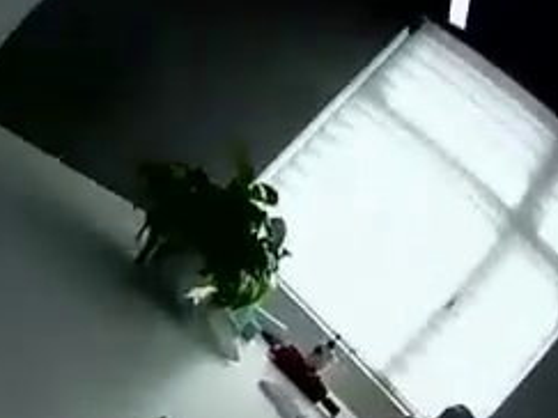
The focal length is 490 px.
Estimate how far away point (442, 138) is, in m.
2.452
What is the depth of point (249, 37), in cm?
281.1
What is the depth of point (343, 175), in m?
2.583
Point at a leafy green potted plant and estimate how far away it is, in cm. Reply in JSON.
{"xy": [214, 235], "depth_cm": 101.1}
